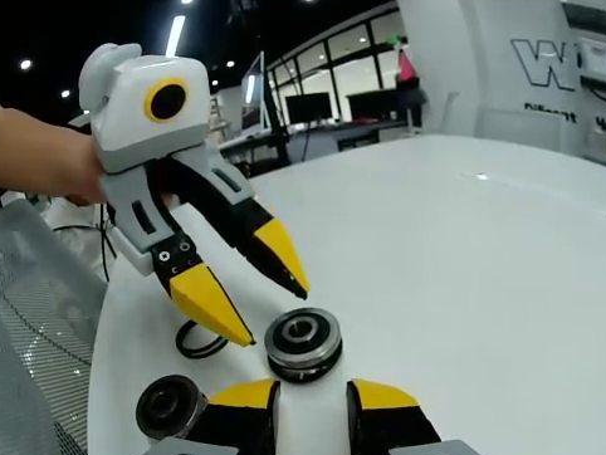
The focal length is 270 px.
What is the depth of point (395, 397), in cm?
8.6
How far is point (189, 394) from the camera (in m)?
0.11
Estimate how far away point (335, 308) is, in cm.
18.0
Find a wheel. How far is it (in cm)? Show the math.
Pixel: (302, 345)
Endpoints: (267, 352), (341, 337)
Size in the image = sqrt((341 - 267)^2 + (352 - 337)^2) = 76 px
True size: about 4.0 cm
Distance from the camera = focal length * true size / size in the image = 270 * 4.0 / 76 = 14.2 cm
